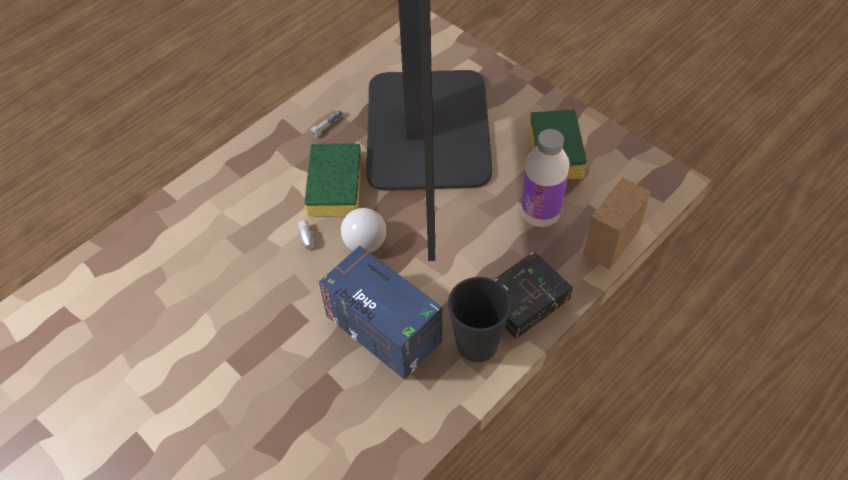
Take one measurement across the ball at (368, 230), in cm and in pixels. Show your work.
Real span ~ 5.4 cm
Edge pixels: (341, 230), (385, 230)
Span in the image = 385 - 341 = 44 px
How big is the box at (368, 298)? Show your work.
Real span ~ 14.9 cm
Edge pixels: (332, 269), (432, 351)
Span in the image = sqrt((432 - 332)**2 + (351 - 269)**2) = 129 px
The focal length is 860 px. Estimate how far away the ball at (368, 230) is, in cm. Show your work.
Depth = focal length * real span / span in the image = 860 * 5.4 / 44 = 105.5 cm
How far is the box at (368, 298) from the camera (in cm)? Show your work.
Depth = focal length * real span / span in the image = 860 * 14.9 / 129 = 99.3 cm
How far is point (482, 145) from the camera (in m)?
1.175
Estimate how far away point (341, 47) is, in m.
2.200
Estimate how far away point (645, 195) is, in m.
1.028
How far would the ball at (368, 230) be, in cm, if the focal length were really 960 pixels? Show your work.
Depth = focal length * real span / span in the image = 960 * 5.4 / 44 = 117.8 cm
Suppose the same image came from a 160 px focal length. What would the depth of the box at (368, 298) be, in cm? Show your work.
Depth = focal length * real span / span in the image = 160 * 14.9 / 129 = 18.5 cm
